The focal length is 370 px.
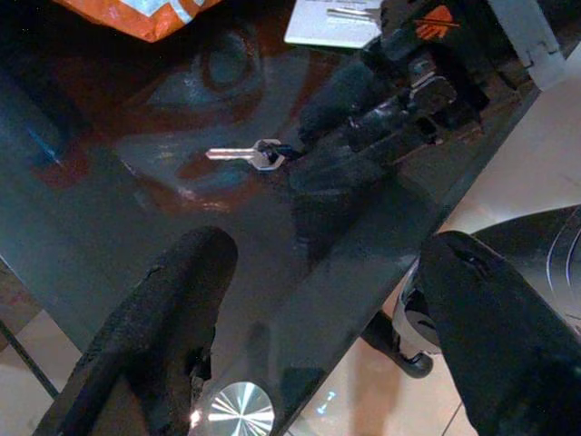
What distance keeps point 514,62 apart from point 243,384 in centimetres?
16.1

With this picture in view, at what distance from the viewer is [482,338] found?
0.07m

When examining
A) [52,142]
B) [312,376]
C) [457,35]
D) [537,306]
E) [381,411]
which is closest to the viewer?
[537,306]

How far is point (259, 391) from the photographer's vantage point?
0.541 feet

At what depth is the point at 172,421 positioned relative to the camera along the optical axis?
0.218ft

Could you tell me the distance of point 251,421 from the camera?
0.527 feet

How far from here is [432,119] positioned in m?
0.13

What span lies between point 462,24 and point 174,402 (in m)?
0.12

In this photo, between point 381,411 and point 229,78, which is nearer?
point 229,78

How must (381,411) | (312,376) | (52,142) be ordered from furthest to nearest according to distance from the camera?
1. (381,411)
2. (52,142)
3. (312,376)

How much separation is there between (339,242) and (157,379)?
15.4cm

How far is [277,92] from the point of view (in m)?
0.24

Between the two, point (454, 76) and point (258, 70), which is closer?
point (454, 76)

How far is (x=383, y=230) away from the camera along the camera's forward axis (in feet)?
0.69

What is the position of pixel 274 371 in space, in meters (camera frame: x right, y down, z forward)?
(-0.009, 0.076, 0.181)

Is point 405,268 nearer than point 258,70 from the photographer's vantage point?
Yes

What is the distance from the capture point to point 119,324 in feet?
0.20

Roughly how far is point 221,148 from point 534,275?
26.4 centimetres

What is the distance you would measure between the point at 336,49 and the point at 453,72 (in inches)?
5.88

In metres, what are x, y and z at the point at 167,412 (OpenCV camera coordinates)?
(-0.022, 0.035, 0.065)

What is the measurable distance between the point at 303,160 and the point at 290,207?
3.7 centimetres

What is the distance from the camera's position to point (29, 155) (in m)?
0.22

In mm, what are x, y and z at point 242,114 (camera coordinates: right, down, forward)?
(-32, -66, 235)
